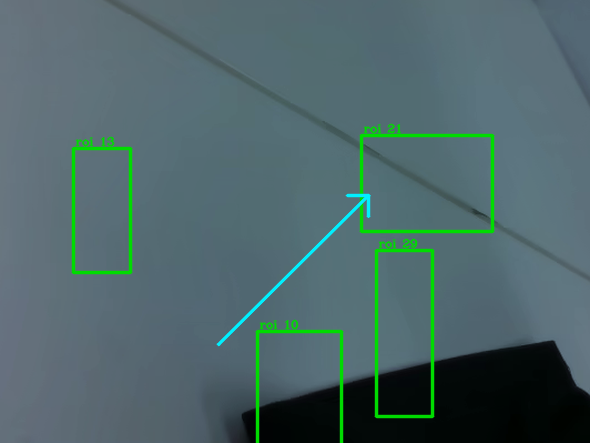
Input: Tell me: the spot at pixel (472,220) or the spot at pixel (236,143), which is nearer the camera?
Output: the spot at pixel (236,143)
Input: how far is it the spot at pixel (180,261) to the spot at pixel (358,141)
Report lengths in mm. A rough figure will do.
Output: 167 millimetres
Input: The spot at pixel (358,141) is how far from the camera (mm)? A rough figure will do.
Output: 359 millimetres
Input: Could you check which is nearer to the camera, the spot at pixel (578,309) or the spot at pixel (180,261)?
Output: the spot at pixel (180,261)
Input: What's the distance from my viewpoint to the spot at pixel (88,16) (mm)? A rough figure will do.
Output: 247 millimetres
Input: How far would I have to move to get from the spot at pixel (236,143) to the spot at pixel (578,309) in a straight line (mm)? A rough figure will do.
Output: 321 millimetres
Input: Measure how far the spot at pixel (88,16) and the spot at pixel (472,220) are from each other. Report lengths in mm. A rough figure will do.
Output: 268 millimetres
